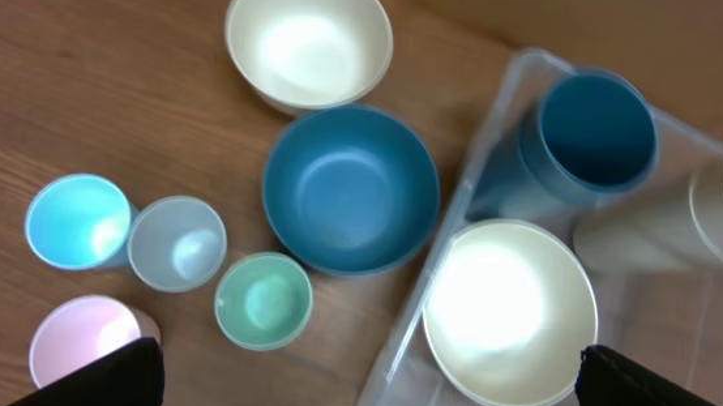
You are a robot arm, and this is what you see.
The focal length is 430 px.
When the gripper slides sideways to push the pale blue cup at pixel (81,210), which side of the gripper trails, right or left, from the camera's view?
right
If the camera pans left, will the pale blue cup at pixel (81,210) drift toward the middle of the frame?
yes
